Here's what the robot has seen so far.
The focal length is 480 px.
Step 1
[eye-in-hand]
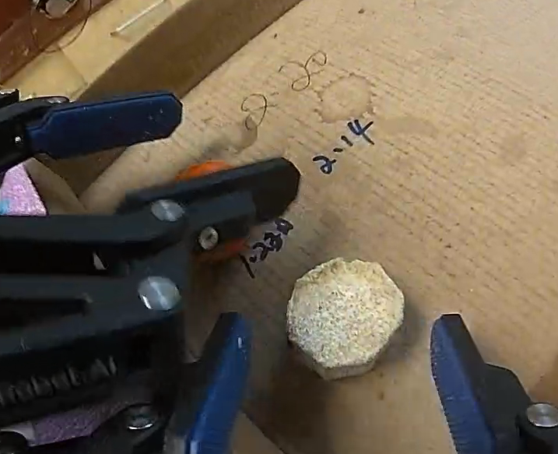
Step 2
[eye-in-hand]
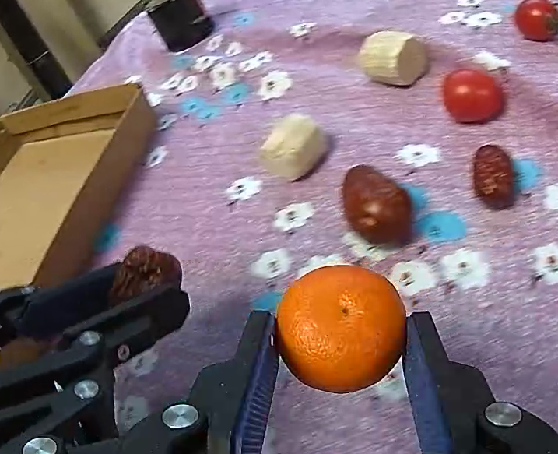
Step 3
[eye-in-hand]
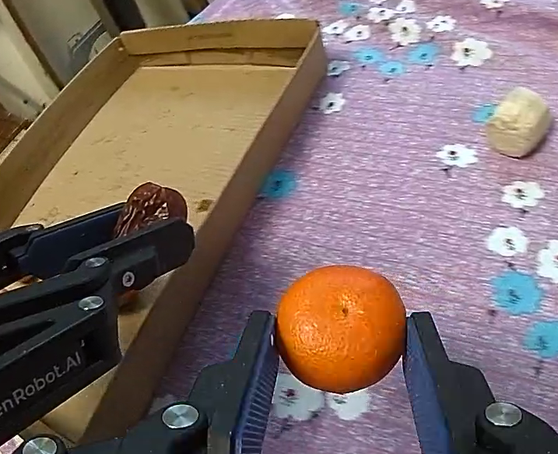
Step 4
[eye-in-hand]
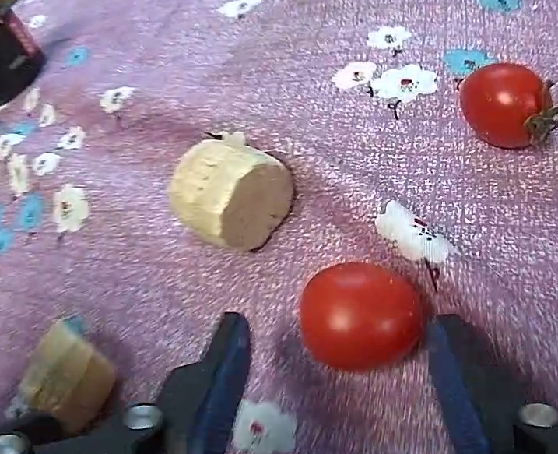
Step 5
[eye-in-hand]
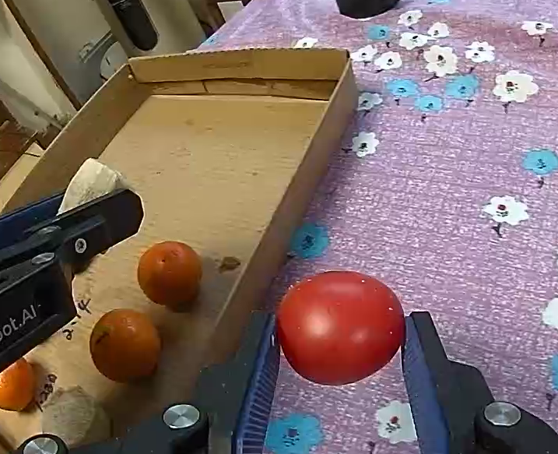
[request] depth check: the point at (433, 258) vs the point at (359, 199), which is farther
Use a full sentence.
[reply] Between the point at (433, 258) and the point at (359, 199), the one lying at greater depth is the point at (359, 199).
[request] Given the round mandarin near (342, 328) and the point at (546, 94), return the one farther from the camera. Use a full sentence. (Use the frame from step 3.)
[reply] Out of the round mandarin near (342, 328) and the point at (546, 94), the one further from the camera is the point at (546, 94).
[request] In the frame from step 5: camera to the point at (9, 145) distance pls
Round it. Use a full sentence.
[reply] The point at (9, 145) sits 65 inches from the camera.
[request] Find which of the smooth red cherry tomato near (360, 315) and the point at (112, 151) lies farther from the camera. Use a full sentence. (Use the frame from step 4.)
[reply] In terms of distance to the camera, between the smooth red cherry tomato near (360, 315) and the point at (112, 151) the larger belongs to the point at (112, 151).
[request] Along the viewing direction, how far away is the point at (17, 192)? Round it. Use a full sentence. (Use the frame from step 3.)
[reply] Measured from the camera, the point at (17, 192) is 13 inches away.
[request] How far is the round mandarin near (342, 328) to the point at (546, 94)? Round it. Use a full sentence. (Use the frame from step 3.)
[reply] The 3D distance between the round mandarin near (342, 328) and the point at (546, 94) comes to 9 inches.
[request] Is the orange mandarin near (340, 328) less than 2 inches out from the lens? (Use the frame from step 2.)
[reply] no
